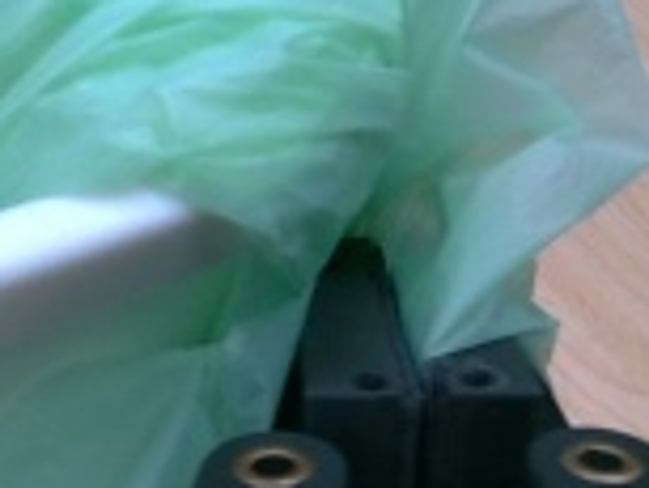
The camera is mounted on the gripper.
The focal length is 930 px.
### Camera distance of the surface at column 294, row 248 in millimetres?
96 millimetres

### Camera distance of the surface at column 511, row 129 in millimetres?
95 millimetres

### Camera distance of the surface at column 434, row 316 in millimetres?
92 millimetres

